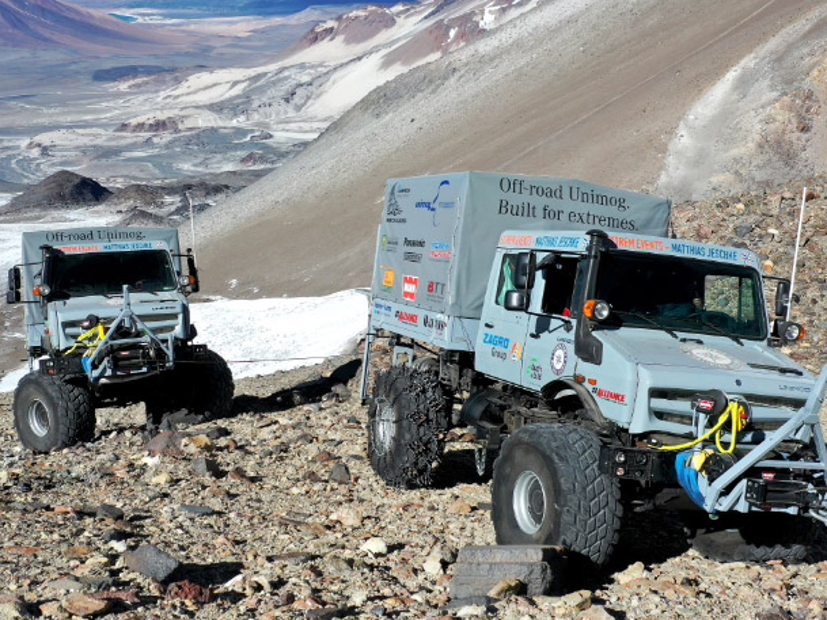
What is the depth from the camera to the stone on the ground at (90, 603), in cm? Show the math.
Edge pixels: (63, 599), (109, 610)
True span across the view ≈ 30.3 cm
Span in the image = √((109 − 63)² + (610 − 599)²) = 47 px
Focal length ≈ 1040 px
Depth = focal length × true span ÷ span in the image = 1040 × 30.3 ÷ 47 = 670.5 cm
